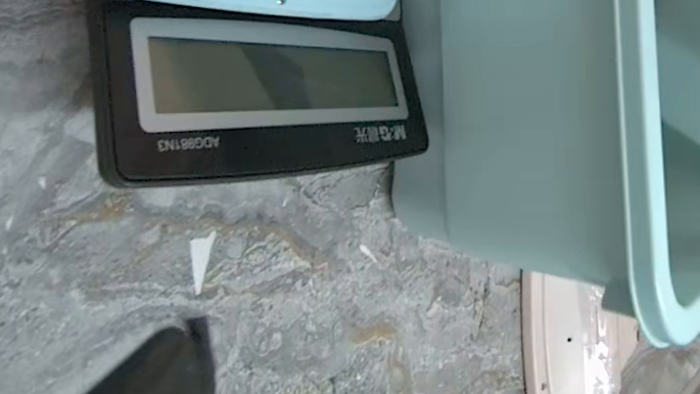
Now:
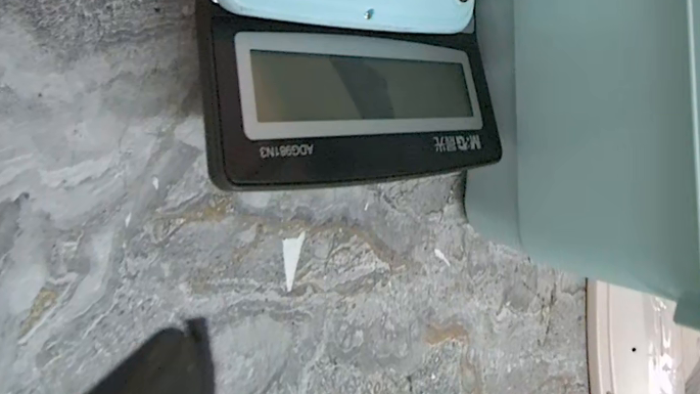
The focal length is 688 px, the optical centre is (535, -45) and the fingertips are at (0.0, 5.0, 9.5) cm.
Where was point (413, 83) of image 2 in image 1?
[332, 72]
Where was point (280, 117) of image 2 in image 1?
[182, 108]
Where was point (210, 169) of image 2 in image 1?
[100, 165]
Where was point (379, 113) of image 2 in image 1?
[295, 103]
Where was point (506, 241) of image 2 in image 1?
[435, 234]
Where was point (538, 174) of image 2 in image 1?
[466, 166]
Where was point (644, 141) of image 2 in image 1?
[572, 129]
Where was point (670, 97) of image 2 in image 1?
[600, 89]
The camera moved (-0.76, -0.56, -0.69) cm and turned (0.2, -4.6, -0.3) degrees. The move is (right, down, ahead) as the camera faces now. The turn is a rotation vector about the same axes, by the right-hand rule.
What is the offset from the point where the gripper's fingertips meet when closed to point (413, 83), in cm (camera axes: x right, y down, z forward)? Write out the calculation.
Match in image 1: (332, 72)
Lens distortion: small
With the camera's turn undone = (332, 72) rotated by (-0.2, 4.6, 0.3) degrees = (390, 71)
Parallax in x = 390 - 413 = -23 px
Pixels from centre = 390 - 535 = -145 px
Depth = (focal length * move right - pixels from centre * move ahead) / parallax = (688 * (-0.76) - (-145) * (-0.69)) / (-23) = (-522.88 - 100.05) / (-23) = -622.93 / (-23) = 27.1 cm
Right of the camera ≈ -4.8 cm
Down from the camera ≈ 4.7 cm
From the fingertips = (right, down, depth) - fingertips = (-4.8, 4.7, 27.1) - (0.0, 5.0, 9.5) = (-4.8, -0.3, 17.6) cm
Would closing now pinch that exact spot? no
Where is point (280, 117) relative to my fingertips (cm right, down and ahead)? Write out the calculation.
Match in image 1: (182, 108)
Lens distortion: small
With the camera's turn undone = (182, 108) rotated by (-0.2, 4.6, 0.3) degrees = (248, 103)
Parallax in x = 248 - 280 = -32 px
Pixels from centre = 248 - 535 = -287 px
Depth = (focal length * move right - pixels from centre * move ahead) / parallax = (688 * (-0.76) - (-287) * (-0.69)) / (-32) = (-522.88 - 198.03) / (-32) = -720.91 / (-32) = 22.5 cm
Right of the camera ≈ -8.3 cm
Down from the camera ≈ 4.9 cm
From the fingertips = (right, down, depth) - fingertips = (-8.3, 4.9, 22.5) - (0.0, 5.0, 9.5) = (-8.3, -0.1, 13.0) cm
Would closing now pinch that exact spot? no
